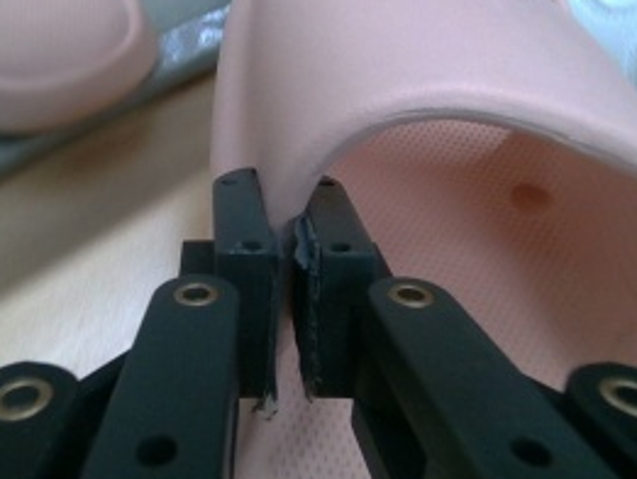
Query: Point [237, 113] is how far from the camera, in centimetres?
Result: 14.7 centimetres
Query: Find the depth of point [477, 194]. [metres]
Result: 0.190 metres
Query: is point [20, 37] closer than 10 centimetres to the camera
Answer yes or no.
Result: no
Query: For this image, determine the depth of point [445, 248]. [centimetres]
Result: 18.9 centimetres
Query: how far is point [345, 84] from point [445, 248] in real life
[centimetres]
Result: 10.0 centimetres
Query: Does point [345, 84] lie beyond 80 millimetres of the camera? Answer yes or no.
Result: yes
